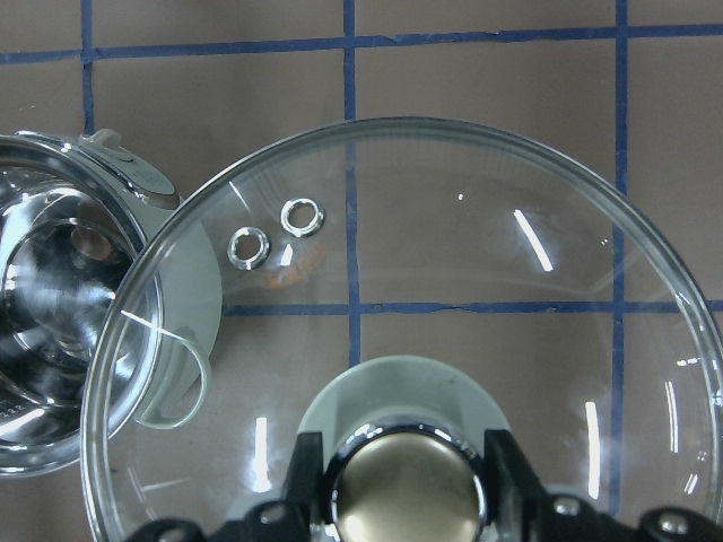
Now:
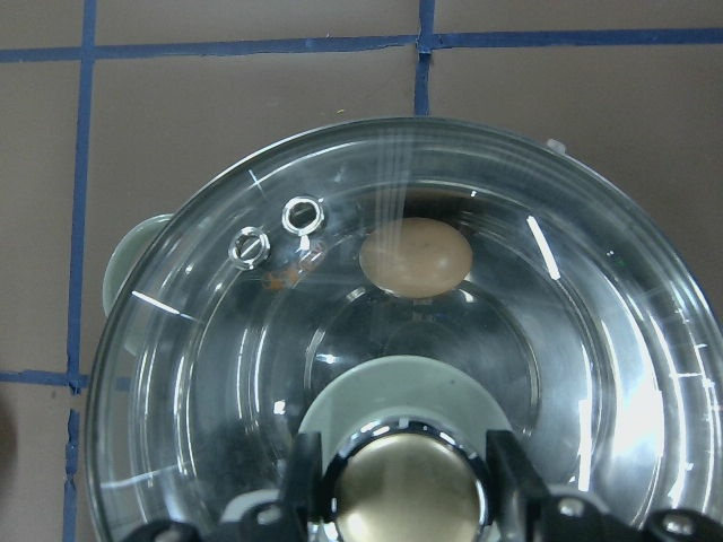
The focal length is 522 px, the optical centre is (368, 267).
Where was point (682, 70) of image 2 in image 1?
[258, 71]
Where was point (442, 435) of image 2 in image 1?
moved
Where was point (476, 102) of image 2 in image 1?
[124, 97]
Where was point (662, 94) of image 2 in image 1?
[246, 88]
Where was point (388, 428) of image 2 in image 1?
moved
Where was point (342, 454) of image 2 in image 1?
moved
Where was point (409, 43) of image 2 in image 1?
[76, 56]
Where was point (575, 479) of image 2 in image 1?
[161, 344]
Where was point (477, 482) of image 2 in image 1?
moved
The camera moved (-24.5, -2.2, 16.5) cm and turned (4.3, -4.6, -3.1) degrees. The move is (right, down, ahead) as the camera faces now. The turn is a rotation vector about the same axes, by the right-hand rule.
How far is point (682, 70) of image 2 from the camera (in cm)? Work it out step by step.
Match in image 1: (258, 71)
Lens distortion: small
With the camera's turn undone = (258, 71) rotated by (-4.3, 4.6, 3.1) degrees = (313, 112)
Disparity in x = 313 - 682 = -369 px
Pixels from centre = 313 - 368 = -55 px
Depth = (focal length * move right - pixels from centre * move ahead) / disparity = (522 * (-24.5) - (-55) * 16.5) / (-369) = (-12789 - (-907.5)) / (-369) = -11881.5 / (-369) = 32.2 cm
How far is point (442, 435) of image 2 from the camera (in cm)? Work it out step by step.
Match in image 1: it moved, so can't triangulate
Depth ≈ 14.1 cm
